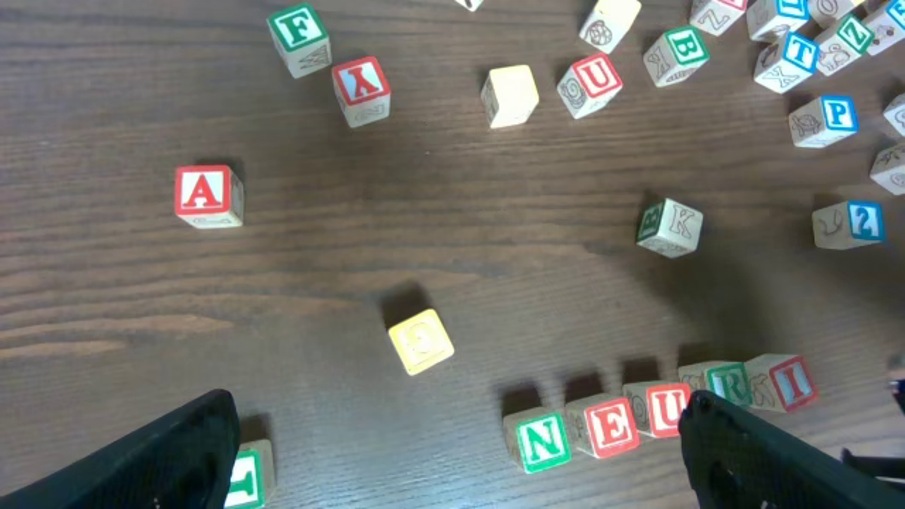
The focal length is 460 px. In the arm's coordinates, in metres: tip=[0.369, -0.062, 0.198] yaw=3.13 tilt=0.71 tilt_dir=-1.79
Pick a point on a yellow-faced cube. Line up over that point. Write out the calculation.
Yellow-faced cube: pixel (422, 344)
Spot straight below the gripper: (395, 383)
Offset right in the image ≈ 0.013 m
Offset up in the image ≈ 0.023 m
Image right, in the arm's axes = (cos(yaw), sin(yaw)) = (cos(3.13), sin(3.13)) = (-1.000, 0.012)
Image up, in the arm's axes = (-sin(yaw), cos(yaw)) = (-0.012, -1.000)
Move = offset right × image right + offset up × image up = 0.013 × (-1.000, 0.012) + 0.023 × (-0.012, -1.000) = (-0.013, -0.023) m
Goal = tip + move = (0.369, -0.062) + (-0.013, -0.023) = (0.356, -0.085) m
Length of the move = √((-0.013)² + (-0.023)²) = 0.026 m
Lined up before the move (within 0.02 m)? 0.026 ≥ 0.02, so no
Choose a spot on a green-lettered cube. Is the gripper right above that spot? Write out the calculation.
Green-lettered cube: pixel (300, 34)
Spot straight below the gripper: (395, 383)
Offset right in the image ≈ -0.074 m
Offset up in the image ≈ 0.219 m
Image right, in the arm's axes = (cos(yaw), sin(yaw)) = (cos(3.13), sin(3.13)) = (-1.000, 0.012)
Image up, in the arm's axes = (-sin(yaw), cos(yaw)) = (-0.012, -1.000)
Move = offset right × image right + offset up × image up = -0.074 × (-1.000, 0.012) + 0.219 × (-0.012, -1.000) = (0.071, -0.220) m
Goal = tip + move = (0.369, -0.062) + (0.071, -0.220) = (0.440, -0.282) m
Length of the move = √(0.071² + (-0.220)²) = 0.231 m
Lined up (within 0.02 m)? 0.231 ≥ 0.02, so no
